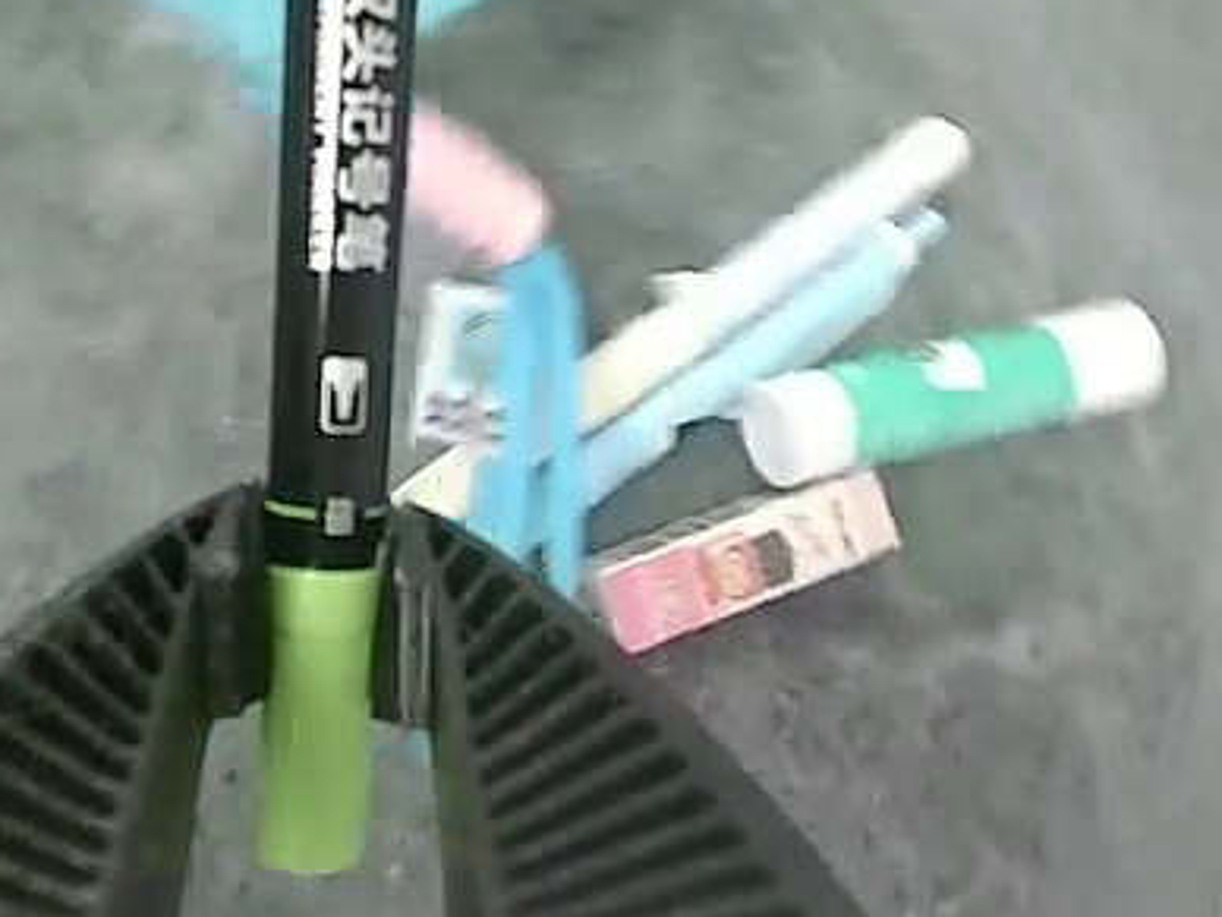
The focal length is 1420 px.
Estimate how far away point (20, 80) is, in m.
0.255
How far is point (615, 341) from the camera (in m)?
0.266
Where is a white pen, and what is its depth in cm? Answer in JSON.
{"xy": [766, 256], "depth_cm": 27.0}
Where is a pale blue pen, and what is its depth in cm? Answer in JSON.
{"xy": [766, 338], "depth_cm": 26.8}
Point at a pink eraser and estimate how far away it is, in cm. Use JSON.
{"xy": [744, 559], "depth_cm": 26.0}
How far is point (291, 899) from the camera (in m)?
0.248
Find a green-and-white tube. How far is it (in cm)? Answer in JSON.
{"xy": [977, 386], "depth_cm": 26.3}
